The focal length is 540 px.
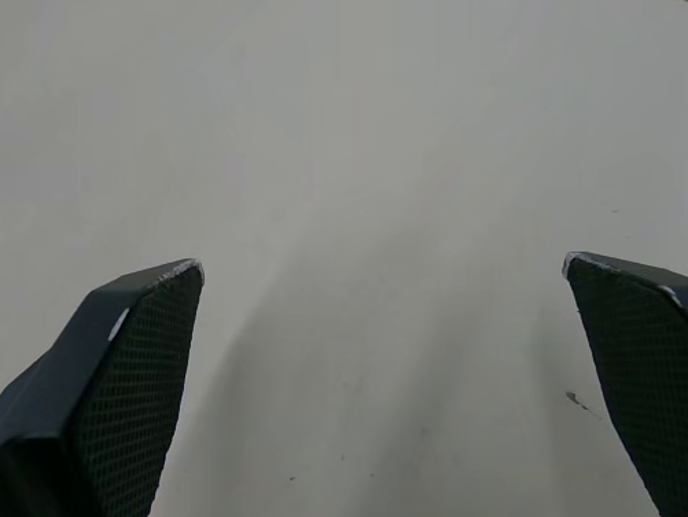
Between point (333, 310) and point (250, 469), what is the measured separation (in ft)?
0.135

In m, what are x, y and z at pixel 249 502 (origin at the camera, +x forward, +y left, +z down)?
(0.107, 0.019, 0.048)

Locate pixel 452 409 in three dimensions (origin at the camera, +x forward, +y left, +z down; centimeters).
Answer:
(12.1, -2.4, 3.3)

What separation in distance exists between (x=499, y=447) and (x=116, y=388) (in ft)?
0.270

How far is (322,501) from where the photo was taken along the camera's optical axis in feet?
0.358

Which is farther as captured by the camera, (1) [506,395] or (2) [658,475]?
(1) [506,395]

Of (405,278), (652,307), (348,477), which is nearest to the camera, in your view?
(652,307)

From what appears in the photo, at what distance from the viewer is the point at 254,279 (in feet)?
0.447

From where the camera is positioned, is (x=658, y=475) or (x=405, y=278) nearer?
(x=658, y=475)

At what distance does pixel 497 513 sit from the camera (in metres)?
0.107

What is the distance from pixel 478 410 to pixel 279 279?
2.22 inches

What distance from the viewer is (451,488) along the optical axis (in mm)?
111

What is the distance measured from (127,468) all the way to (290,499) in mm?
49

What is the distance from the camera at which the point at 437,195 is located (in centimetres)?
15.4

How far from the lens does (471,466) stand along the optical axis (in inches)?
4.45

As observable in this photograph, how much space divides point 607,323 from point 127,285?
0.250 ft

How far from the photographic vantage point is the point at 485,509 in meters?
0.108

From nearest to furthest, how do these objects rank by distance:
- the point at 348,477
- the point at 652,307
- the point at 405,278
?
the point at 652,307, the point at 348,477, the point at 405,278

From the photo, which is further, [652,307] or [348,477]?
[348,477]

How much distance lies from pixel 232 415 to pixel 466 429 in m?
0.051

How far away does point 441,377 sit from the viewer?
0.125 meters

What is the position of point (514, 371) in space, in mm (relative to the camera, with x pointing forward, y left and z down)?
(125, -39, 26)

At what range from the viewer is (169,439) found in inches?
3.46
